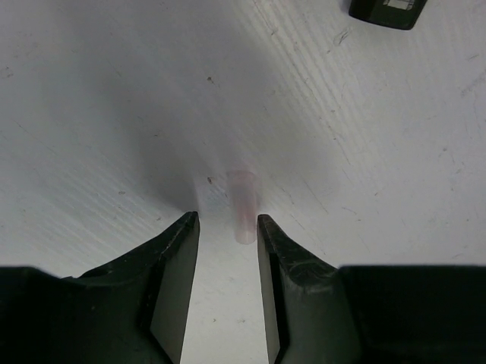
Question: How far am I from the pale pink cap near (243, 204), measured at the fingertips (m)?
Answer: approximately 0.012 m

